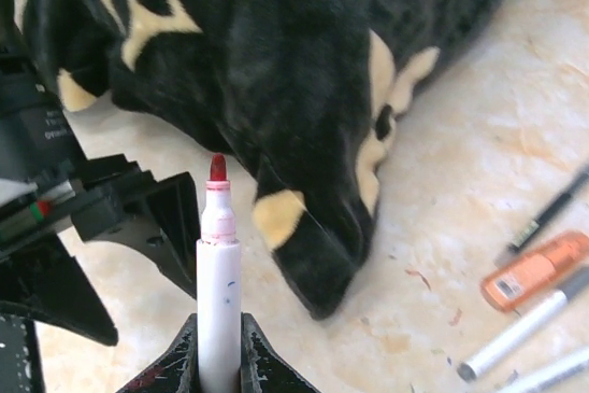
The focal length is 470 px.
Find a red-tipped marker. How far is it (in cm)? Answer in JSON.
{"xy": [218, 169], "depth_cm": 9.7}
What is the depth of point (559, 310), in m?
0.325
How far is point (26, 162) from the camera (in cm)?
20.9
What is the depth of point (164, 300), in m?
0.399
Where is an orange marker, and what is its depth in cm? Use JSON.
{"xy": [532, 274], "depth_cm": 33.0}
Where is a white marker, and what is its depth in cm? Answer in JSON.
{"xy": [532, 322], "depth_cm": 32.2}
